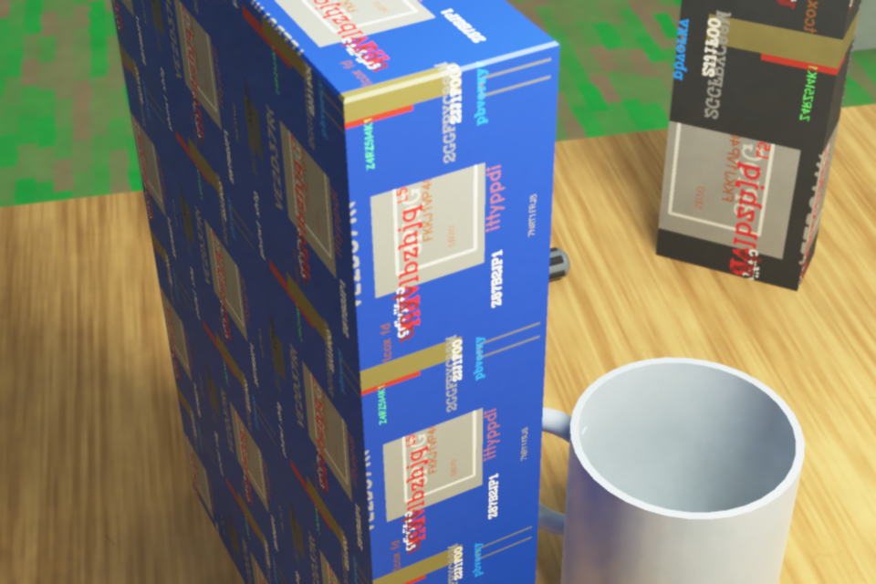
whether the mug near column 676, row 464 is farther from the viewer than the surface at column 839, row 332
No.
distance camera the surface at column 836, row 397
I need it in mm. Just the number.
719
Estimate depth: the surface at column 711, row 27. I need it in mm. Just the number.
718
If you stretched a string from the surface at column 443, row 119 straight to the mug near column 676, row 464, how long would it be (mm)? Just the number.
318
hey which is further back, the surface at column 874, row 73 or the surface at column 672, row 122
surface at column 874, row 73
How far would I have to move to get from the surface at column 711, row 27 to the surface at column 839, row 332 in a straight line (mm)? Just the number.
176
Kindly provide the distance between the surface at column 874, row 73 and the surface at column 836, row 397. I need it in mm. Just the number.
1597
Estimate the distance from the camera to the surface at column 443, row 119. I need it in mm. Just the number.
349
